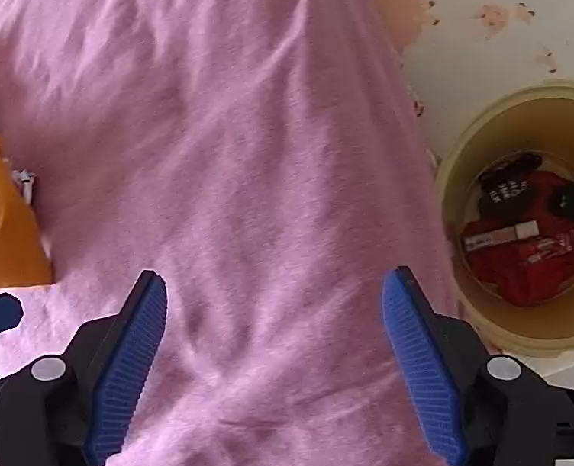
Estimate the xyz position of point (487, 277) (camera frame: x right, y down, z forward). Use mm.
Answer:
(305, 75, 671)

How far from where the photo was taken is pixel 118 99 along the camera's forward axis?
1.098 feet

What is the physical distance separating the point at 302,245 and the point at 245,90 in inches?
4.24

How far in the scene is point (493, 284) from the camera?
66.6 cm

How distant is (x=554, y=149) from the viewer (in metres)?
0.620

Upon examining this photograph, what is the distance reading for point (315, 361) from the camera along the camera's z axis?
0.260 m

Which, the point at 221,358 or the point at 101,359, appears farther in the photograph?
the point at 221,358

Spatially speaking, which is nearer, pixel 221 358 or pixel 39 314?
pixel 221 358

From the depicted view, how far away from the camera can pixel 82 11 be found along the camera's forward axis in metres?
0.363

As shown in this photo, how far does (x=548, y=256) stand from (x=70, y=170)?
2.125 feet

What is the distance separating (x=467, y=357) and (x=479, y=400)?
1.1 cm

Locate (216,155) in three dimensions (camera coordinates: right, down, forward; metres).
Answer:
(-0.045, -0.050, 0.296)

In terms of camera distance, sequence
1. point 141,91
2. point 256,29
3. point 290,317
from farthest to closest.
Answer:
point 141,91 → point 256,29 → point 290,317

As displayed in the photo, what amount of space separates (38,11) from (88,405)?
0.463m

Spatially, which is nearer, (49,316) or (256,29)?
(256,29)

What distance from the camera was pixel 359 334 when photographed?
0.839 feet

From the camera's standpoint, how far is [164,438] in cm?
29.5

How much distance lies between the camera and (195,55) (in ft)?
1.028

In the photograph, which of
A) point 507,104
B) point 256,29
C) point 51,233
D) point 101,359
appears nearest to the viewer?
point 101,359

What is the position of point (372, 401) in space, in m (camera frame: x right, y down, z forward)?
(0.047, 0.096, 0.248)

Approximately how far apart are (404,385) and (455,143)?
1.023 ft

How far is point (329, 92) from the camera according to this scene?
0.279 m

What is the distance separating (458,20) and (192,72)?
60.8cm
